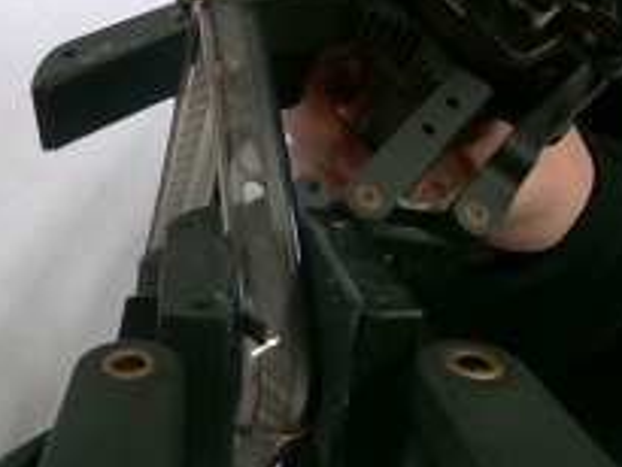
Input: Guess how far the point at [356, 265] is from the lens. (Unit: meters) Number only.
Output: 0.091
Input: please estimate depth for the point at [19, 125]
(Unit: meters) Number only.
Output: 0.280
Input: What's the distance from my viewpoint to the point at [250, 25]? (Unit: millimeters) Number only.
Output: 138
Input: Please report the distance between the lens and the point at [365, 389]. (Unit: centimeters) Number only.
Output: 8.1
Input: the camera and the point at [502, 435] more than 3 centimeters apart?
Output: yes
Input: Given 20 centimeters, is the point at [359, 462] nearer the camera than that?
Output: yes
